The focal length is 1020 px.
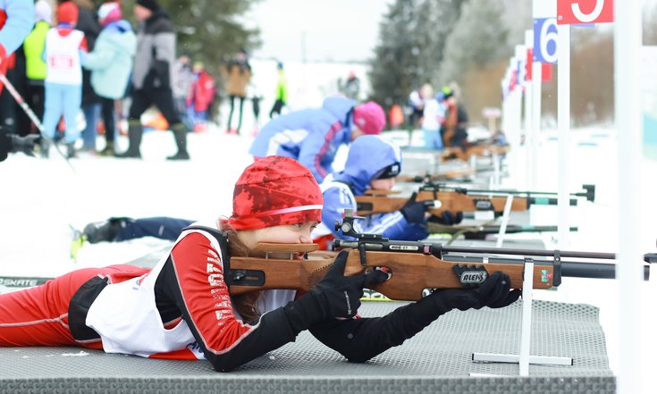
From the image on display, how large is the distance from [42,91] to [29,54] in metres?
0.60

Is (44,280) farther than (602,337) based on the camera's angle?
Yes

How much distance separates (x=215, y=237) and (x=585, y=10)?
8.11 ft

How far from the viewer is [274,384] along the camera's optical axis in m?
2.92

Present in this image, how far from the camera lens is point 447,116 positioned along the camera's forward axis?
20.4 metres

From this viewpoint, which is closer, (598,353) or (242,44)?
(598,353)

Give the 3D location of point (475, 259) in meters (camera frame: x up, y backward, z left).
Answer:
(-0.18, -2.98, -0.43)

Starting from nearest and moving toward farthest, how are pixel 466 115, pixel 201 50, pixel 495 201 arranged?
pixel 495 201
pixel 466 115
pixel 201 50

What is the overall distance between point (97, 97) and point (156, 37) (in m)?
1.10

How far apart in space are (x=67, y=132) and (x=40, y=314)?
28.7ft

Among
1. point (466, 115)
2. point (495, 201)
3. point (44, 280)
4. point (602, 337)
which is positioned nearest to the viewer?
point (602, 337)

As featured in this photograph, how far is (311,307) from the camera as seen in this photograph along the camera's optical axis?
296cm

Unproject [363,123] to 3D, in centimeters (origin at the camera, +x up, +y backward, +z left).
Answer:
(55, -759, -26)

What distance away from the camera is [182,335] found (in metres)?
3.29

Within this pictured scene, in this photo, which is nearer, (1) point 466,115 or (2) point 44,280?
(2) point 44,280

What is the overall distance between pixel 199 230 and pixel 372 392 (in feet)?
2.35

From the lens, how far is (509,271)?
298 cm

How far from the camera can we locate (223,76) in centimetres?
4228

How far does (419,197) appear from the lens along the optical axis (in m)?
6.10

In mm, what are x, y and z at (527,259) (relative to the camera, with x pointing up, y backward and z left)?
(-182, -2967, -581)

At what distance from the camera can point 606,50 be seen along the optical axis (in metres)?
26.4

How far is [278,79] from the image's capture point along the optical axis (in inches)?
992

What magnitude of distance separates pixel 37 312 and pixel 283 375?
99 cm
